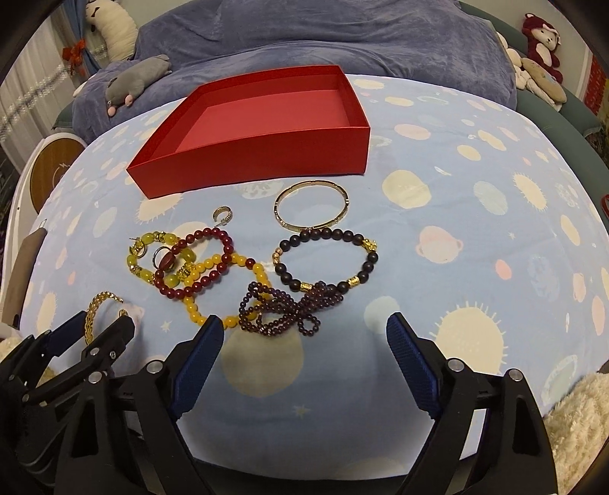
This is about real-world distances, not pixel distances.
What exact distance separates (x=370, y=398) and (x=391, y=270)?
86mm

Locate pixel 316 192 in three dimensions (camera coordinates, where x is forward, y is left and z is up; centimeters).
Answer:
(19.9, -0.9, 5.5)

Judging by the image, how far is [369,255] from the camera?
159 millimetres

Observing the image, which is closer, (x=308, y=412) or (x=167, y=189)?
(x=308, y=412)

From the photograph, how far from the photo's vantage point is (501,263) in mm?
148

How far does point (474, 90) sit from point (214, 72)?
108.9 centimetres

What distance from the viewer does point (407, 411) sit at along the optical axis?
0.354 ft

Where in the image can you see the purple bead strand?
(289, 305)

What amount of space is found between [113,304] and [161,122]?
385 mm

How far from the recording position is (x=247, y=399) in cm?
12.0

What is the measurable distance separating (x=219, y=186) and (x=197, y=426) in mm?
208

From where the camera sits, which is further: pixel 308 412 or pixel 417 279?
pixel 417 279

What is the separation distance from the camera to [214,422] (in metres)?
0.113

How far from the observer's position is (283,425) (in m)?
0.111

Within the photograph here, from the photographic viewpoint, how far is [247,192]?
0.676 feet

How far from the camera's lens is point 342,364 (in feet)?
0.420

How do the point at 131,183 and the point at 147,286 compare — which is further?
the point at 131,183

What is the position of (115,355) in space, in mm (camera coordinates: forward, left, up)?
(103, 120, -62)
